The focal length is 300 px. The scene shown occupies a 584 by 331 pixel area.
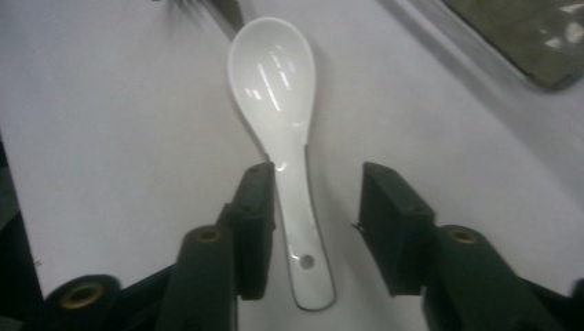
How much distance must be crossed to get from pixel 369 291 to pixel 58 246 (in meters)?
0.157

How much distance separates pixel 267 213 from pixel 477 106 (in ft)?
0.398

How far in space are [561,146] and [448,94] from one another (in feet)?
0.172

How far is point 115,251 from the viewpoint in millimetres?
149

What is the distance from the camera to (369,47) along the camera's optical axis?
0.161m

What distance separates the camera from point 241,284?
71 millimetres

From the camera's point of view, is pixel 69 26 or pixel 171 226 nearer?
pixel 171 226

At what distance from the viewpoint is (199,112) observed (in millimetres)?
165

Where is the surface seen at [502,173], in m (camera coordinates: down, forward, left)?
(0.003, 0.132, -0.094)

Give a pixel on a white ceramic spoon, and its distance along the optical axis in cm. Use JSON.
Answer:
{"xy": [276, 83], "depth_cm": 15.3}

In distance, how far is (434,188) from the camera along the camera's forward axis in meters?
0.135

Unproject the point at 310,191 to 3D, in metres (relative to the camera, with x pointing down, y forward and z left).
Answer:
(0.012, 0.143, -0.009)

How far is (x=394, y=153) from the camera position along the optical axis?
142 millimetres

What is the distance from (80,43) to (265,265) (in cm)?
20.6

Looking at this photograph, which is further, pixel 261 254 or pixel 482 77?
pixel 482 77

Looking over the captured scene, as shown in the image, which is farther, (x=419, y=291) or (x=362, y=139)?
(x=362, y=139)

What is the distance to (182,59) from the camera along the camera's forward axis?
0.177m

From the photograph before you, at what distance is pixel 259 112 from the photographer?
0.154 meters
